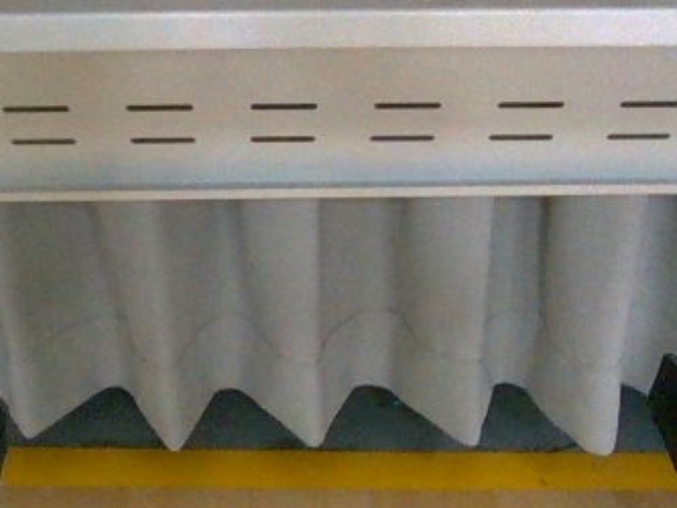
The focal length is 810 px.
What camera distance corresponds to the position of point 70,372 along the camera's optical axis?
0.743 metres

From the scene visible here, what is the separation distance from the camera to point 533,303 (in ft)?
2.748

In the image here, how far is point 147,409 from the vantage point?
2.518 ft

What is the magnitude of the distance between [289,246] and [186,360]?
0.524 ft

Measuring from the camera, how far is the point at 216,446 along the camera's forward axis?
2.647ft

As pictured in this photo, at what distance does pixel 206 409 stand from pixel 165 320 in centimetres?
10.8

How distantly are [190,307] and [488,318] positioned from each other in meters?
0.295

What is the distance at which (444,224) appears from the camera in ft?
2.372

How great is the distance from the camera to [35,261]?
0.722 metres

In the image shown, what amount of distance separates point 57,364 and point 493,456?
17.00 inches

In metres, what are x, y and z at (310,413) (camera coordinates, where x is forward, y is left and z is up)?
(0.739, 0.027, -0.143)

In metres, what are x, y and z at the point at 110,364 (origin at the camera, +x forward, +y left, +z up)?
(0.758, 0.217, -0.106)

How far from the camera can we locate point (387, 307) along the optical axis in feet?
2.706

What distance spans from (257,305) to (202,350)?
71 millimetres

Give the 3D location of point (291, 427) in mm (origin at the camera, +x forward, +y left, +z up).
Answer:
(782, 46, -165)

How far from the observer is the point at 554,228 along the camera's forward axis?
747 millimetres

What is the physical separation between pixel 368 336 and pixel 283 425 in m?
0.130

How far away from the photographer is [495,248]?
0.784m
